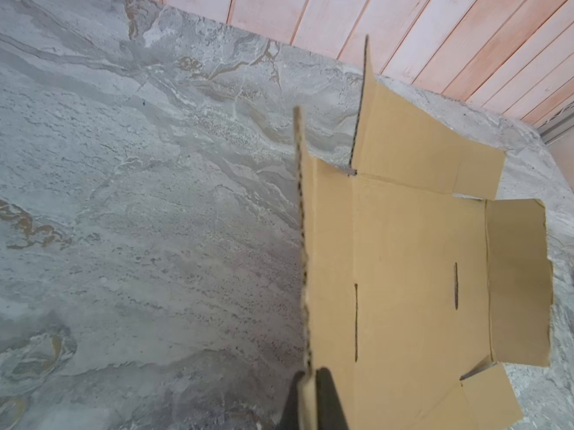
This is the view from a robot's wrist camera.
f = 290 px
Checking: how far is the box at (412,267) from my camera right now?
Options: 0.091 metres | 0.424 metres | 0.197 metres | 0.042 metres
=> 0.197 metres
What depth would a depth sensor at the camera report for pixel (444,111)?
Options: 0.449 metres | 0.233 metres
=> 0.449 metres
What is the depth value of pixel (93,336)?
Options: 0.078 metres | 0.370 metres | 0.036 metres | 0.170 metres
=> 0.170 metres
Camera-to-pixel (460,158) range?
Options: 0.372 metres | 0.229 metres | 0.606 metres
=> 0.229 metres
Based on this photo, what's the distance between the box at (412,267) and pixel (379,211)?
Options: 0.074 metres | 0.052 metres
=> 0.052 metres
